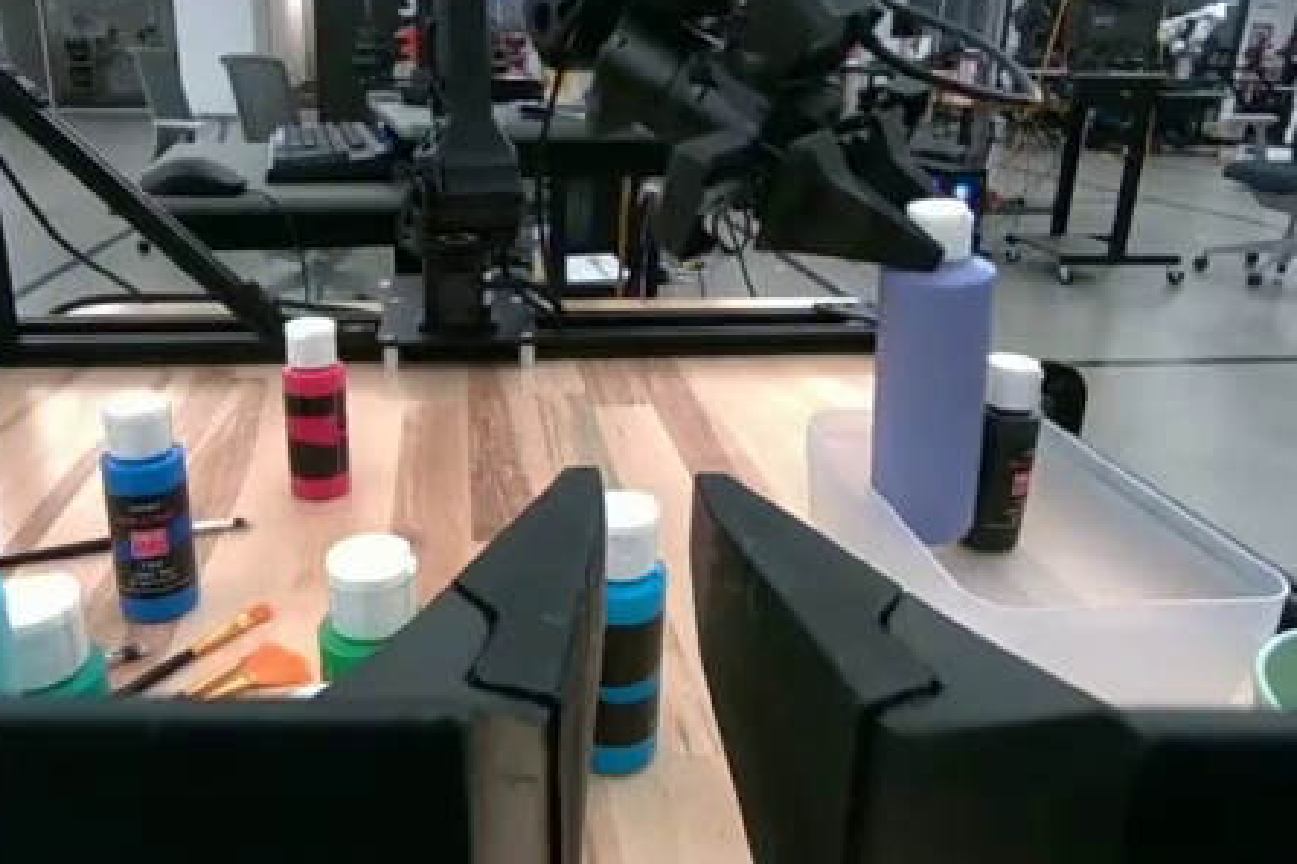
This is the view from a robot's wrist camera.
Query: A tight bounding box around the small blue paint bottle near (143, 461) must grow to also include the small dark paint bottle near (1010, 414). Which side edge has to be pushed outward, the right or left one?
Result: right
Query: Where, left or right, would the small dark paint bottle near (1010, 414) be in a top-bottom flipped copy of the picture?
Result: right
